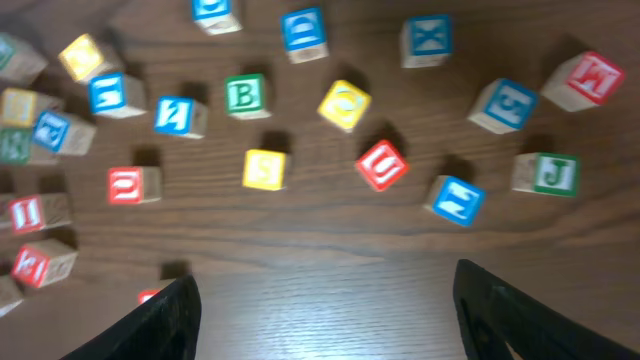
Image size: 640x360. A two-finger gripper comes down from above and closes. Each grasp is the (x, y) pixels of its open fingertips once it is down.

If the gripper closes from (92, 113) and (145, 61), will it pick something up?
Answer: Yes

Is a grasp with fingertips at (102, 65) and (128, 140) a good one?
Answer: No

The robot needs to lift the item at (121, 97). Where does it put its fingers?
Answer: [[105, 123], [146, 73]]

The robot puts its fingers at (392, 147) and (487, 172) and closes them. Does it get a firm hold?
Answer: No

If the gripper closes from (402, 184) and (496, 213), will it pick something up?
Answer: Yes

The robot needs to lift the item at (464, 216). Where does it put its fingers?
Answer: [[419, 184], [478, 212]]

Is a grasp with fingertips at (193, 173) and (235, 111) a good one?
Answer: No

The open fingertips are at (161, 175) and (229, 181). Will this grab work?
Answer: No

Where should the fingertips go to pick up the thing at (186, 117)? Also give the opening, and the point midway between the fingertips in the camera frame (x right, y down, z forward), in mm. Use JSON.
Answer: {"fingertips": [[175, 155], [214, 92]], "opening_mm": 67, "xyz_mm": [-109, -49, 290]}

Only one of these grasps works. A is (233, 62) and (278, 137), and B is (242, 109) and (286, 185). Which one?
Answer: A

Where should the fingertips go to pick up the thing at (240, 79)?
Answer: [[224, 103], [283, 97]]

